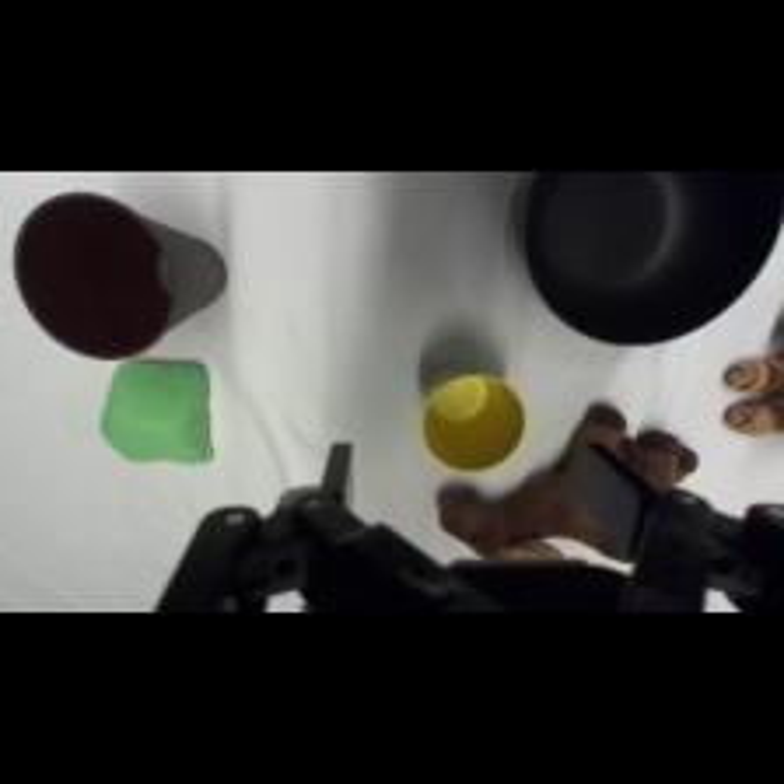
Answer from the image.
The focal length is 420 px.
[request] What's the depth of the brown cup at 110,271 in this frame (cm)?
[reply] Looks like 31.3 centimeters.
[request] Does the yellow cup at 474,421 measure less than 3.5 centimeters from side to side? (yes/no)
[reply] no
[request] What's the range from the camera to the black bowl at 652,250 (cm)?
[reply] 35.1 centimeters.
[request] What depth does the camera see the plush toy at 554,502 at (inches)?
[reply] 14.7 inches or so.
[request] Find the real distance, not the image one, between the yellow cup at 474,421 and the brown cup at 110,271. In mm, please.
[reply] About 313 millimeters.
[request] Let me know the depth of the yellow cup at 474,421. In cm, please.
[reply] It's 38.4 centimeters away.
